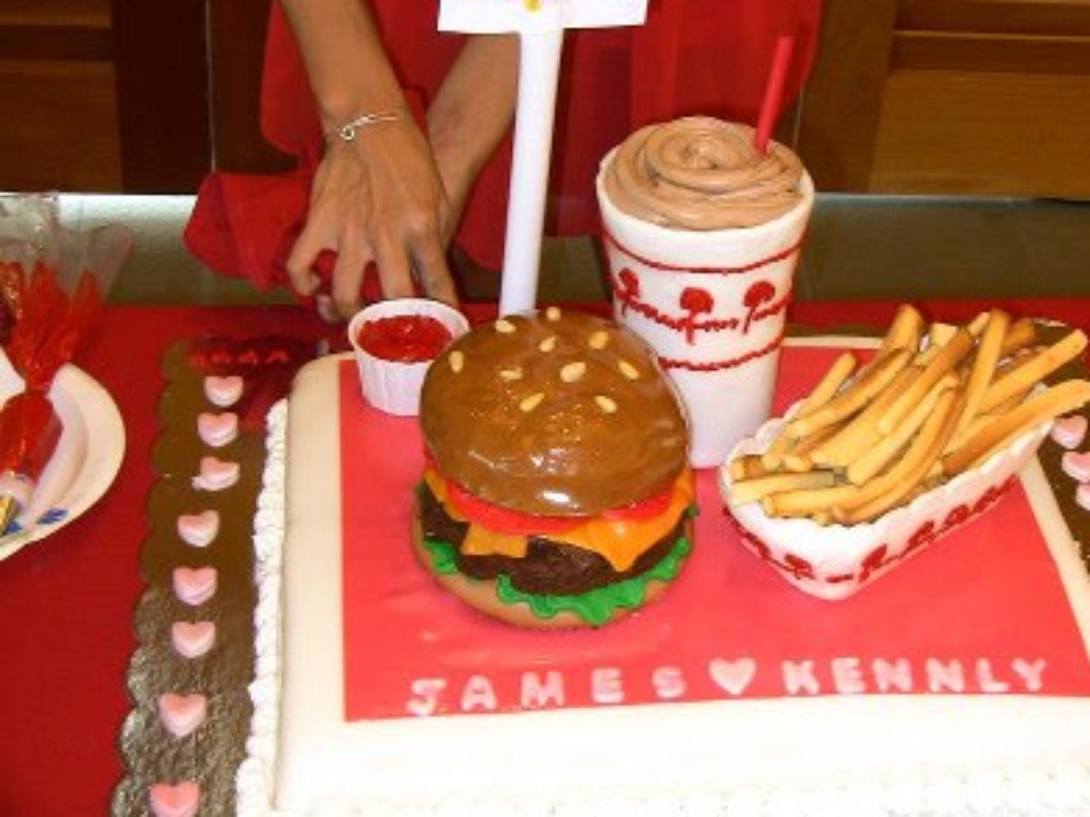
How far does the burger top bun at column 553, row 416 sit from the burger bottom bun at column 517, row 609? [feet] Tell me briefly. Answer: My estimate is 0.3 ft.
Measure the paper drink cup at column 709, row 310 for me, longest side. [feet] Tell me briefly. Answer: About 0.5 ft, I think.
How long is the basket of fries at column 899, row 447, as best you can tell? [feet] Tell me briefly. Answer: Estimated 0.7 ft.
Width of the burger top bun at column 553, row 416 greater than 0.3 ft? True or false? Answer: true
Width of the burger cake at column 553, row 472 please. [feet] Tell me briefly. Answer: Approximately 0.4 ft.
